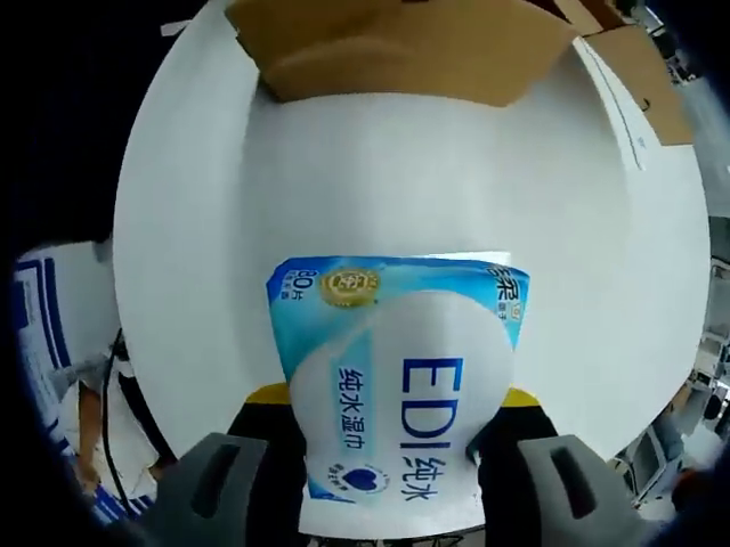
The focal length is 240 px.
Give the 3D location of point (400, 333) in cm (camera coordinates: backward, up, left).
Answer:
(-6.3, -1.5, -0.6)

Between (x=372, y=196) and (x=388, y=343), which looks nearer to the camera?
(x=388, y=343)

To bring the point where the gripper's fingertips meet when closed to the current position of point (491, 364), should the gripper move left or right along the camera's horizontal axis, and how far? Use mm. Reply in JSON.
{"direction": "right", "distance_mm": 22}

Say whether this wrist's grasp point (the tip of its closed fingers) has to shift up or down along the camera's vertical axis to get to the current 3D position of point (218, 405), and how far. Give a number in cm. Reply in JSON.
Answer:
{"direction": "down", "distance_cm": 4.6}

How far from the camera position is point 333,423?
2.56 inches

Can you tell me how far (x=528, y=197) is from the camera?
0.123 m

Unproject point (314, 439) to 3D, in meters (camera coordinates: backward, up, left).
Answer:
(-0.066, -0.054, 0.022)

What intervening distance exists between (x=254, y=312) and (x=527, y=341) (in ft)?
0.568

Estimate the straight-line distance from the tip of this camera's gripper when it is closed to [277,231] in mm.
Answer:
108

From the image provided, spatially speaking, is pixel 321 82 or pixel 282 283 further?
pixel 321 82

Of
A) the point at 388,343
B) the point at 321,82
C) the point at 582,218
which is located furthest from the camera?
the point at 582,218

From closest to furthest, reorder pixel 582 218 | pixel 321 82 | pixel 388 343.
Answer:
pixel 388 343 → pixel 321 82 → pixel 582 218

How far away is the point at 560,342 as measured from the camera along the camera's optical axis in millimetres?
132

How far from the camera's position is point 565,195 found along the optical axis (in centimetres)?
12.2

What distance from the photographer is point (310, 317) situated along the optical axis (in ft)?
0.213

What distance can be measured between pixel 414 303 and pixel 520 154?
0.132m

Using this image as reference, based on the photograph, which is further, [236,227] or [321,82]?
[236,227]

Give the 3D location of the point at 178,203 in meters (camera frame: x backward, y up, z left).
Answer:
(-0.126, 0.056, 0.150)

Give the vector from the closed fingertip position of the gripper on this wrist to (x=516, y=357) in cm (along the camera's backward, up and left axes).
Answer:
(-0.5, 0.4, -7.7)

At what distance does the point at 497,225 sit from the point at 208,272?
0.184 m

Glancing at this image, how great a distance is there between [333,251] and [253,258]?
0.164 ft

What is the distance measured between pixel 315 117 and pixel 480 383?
0.159 meters

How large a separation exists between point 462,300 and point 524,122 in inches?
5.82

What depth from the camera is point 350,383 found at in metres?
0.064

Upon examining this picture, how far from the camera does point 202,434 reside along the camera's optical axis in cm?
14.6

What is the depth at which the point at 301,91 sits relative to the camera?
110 mm

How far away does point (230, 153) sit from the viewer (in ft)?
0.404
